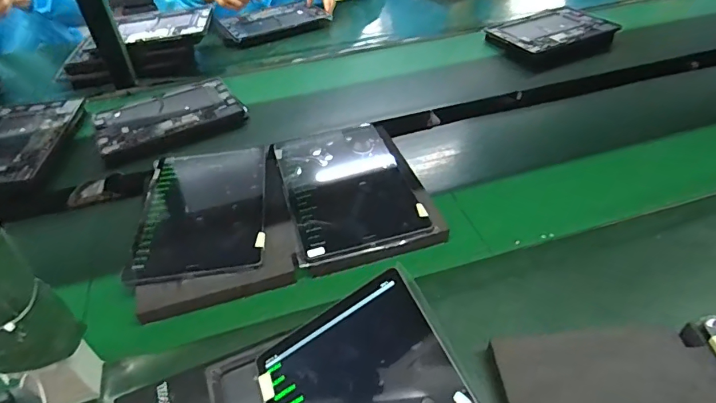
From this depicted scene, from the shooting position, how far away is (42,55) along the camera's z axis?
120.9 centimetres

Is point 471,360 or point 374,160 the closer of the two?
point 471,360

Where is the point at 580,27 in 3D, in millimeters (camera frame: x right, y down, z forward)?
(498, -389, 1004)

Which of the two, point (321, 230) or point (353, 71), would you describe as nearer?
point (321, 230)

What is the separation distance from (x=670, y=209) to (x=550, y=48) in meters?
0.482

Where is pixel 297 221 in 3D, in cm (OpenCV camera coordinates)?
(-7.9, 2.7, 58.3)

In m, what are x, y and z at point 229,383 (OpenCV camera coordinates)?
(-0.123, 0.174, 0.427)

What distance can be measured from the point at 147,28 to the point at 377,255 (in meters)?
0.808

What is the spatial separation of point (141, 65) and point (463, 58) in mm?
708

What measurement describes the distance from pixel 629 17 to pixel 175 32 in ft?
3.622

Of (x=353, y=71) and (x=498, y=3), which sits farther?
(x=498, y=3)

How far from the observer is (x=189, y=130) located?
2.633 feet

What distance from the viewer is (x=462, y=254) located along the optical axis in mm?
591

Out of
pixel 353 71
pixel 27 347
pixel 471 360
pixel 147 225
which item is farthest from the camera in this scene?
pixel 353 71

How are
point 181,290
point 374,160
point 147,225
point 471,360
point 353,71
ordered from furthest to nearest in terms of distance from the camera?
point 353,71 → point 374,160 → point 147,225 → point 181,290 → point 471,360

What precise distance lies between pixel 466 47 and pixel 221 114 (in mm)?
574

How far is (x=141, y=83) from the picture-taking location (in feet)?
3.157

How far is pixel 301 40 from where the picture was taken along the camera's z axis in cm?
112.7

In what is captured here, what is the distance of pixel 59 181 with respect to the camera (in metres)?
0.732

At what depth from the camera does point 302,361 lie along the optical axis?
0.603 meters

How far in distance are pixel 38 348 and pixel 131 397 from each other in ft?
0.340

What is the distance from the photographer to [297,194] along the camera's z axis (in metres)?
0.629

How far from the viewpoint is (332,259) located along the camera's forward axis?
1.783 ft
